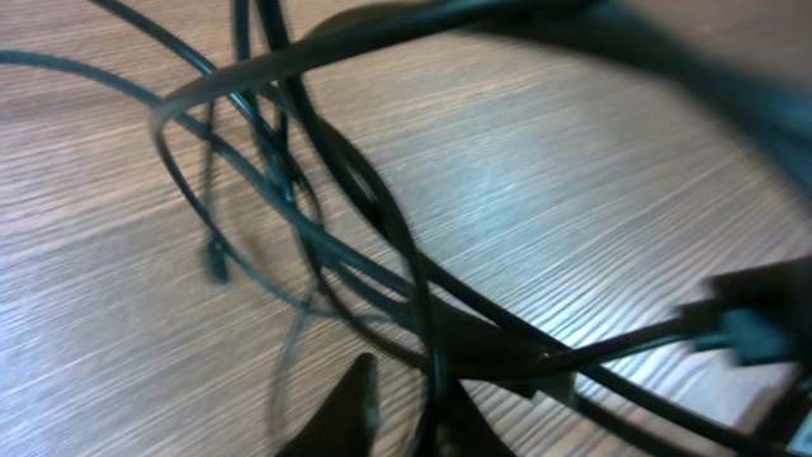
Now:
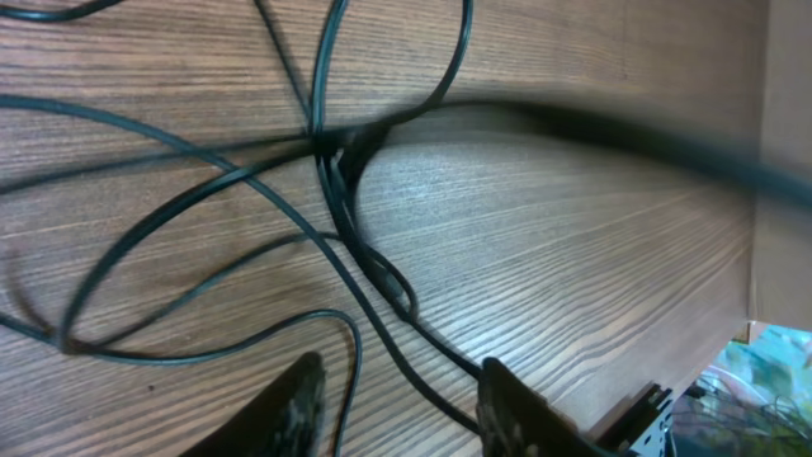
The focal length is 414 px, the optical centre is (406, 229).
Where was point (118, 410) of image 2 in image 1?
out of view
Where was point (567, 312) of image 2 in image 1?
[645, 308]
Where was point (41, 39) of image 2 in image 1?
[39, 203]
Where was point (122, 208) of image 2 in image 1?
[134, 326]
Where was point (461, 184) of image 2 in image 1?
[470, 208]
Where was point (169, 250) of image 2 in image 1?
[184, 353]
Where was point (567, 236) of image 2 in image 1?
[618, 225]
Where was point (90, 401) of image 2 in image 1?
out of view
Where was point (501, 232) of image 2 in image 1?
[533, 244]
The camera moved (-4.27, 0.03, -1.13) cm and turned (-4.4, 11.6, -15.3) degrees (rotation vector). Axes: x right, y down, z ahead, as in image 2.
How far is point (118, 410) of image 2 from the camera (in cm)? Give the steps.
In image 1: out of view, so can't triangulate
Depth ≈ 16.4 cm
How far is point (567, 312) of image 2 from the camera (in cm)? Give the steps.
In image 1: (645, 308)
Lens distortion: small
With the camera's turn undone = (645, 308) rotated by (4.4, -11.6, 15.3) degrees = (520, 314)
Shift in x = 520 − 567 = -47 px
Pixels from centre = 520 − 406 = 114 px
Depth = (focal length × move right − pixels from centre × move ahead) / shift = (414 × (-4.27) − 114 × (-1.13)) / (-47) = (-1767.78 − (-128.82)) / (-47) = -1638.96 / (-47) = 34.9 cm
